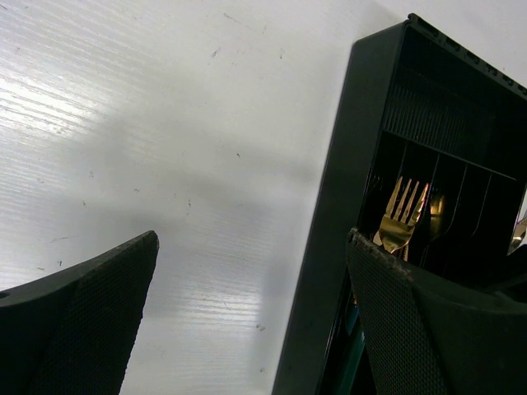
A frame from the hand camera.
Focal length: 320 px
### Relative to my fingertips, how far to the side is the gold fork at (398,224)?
0.119 m right.

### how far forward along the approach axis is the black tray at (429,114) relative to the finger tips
0.179 m.

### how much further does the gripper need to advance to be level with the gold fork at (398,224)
0.076 m.

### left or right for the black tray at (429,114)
Right.

